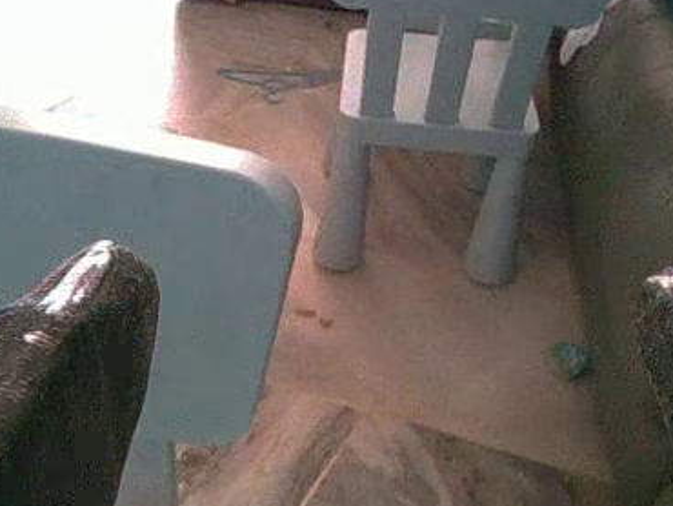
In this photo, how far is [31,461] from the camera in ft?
0.21

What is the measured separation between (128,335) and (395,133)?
3.389ft

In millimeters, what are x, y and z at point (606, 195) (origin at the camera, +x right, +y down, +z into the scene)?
(342, -72, 936)

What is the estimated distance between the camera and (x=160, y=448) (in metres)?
0.48

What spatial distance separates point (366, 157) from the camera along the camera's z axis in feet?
3.77

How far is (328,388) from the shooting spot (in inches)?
43.28

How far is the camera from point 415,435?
3.445 feet

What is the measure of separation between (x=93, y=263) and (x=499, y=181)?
111.7 centimetres

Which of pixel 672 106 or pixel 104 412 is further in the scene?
pixel 672 106

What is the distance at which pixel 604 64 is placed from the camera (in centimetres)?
106.9

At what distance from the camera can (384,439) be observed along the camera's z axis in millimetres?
1042

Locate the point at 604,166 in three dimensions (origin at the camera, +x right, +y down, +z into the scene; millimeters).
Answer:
(347, -111, 956)

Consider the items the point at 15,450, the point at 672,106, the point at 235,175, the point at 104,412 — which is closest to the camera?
the point at 15,450

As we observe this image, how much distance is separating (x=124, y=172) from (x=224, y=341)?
10.8 cm

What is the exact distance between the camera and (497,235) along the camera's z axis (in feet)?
4.00

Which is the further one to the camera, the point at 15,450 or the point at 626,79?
the point at 626,79

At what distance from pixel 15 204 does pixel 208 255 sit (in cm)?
10.7

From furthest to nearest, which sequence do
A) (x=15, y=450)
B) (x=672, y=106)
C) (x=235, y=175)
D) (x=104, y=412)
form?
(x=672, y=106)
(x=235, y=175)
(x=104, y=412)
(x=15, y=450)

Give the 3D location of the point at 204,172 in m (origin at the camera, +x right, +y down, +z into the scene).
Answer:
(-0.065, -0.040, 0.369)

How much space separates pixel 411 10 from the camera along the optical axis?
952 mm

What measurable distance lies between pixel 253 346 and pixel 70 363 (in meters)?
0.35

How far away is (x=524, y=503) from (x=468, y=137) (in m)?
0.52

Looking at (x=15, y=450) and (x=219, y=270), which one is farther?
(x=219, y=270)
